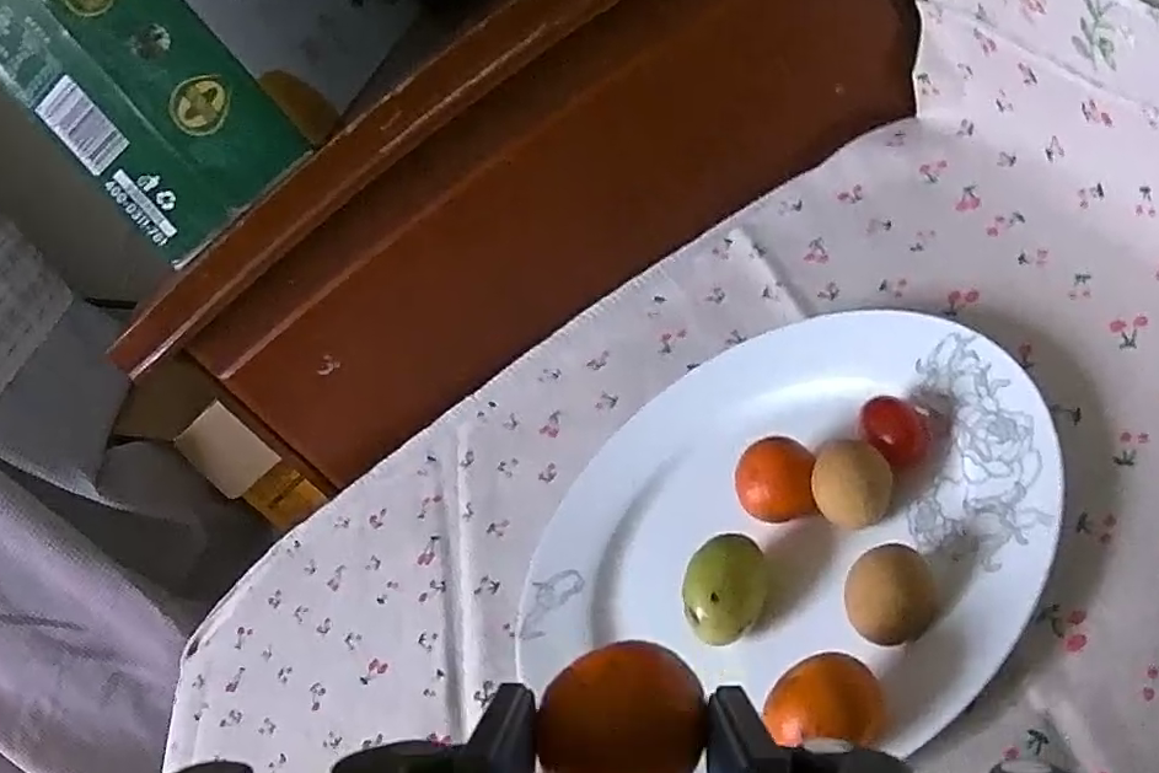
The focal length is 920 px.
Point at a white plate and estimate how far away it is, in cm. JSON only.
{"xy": [986, 500], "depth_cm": 26.1}
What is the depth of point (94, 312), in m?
0.736
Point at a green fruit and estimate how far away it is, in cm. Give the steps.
Position in the image: (726, 584)
Endpoints: (725, 533), (725, 644)
Span in pixels = 644 - 533 = 111 px
Actual span ≈ 3.5 cm
Depth = focal length × actual span / span in pixels = 920 × 3.5 / 111 = 29.0 cm
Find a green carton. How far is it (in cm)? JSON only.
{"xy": [187, 12], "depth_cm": 35.2}
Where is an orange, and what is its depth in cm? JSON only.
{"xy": [617, 733], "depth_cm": 13.5}
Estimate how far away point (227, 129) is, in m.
0.392
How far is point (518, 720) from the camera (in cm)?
12.7
